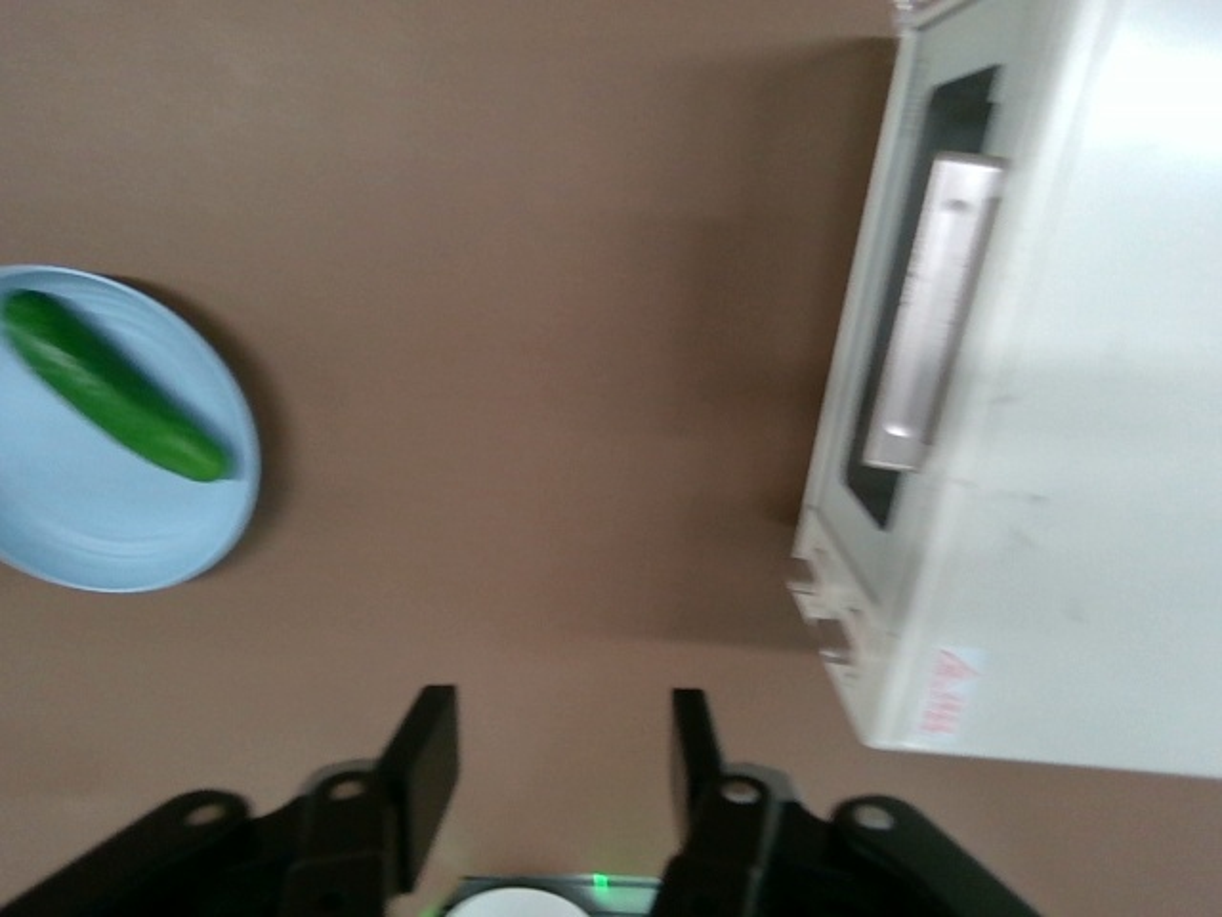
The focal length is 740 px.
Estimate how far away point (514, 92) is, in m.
0.45
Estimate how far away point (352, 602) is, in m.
0.56
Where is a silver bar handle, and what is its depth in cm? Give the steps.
Position in the image: (965, 182)
Opposite edges: (893, 469), (971, 156)
Size in pixels = √((971 - 893)² + (469 - 156)²) = 323 px
Actual size ≈ 13.1 cm
Depth = focal length · actual size / size in pixels = 740 · 13.1 / 323 = 30.0 cm
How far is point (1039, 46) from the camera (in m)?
0.27
